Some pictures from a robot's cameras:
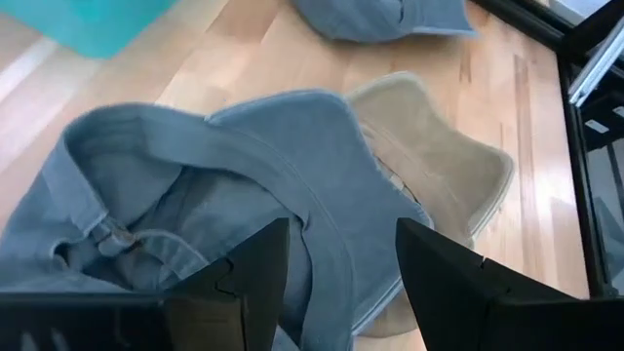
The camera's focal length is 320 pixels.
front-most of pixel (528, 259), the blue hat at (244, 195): The blue hat at (244, 195).
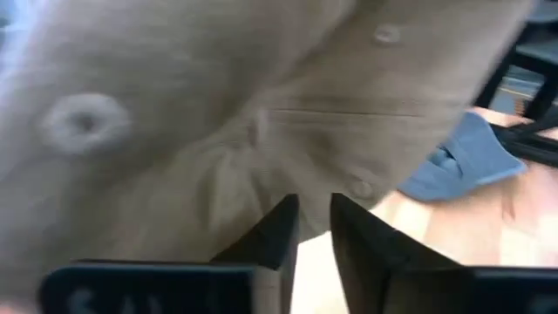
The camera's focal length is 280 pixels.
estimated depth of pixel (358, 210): 88 millimeters.
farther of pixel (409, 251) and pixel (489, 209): Pixel (489, 209).
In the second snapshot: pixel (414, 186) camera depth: 479 millimeters.
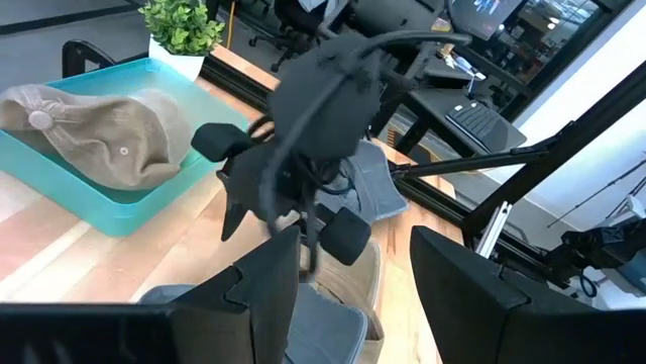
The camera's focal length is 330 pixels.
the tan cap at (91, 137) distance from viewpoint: 329 millimeters.
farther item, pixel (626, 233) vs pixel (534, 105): Pixel (534, 105).
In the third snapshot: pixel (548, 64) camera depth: 3085 millimeters.
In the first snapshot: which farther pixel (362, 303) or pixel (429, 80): Pixel (429, 80).
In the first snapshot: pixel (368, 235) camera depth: 226 millimeters.
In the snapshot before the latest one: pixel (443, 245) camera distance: 417 millimeters.
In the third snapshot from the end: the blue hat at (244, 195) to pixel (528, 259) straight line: 305 millimeters.
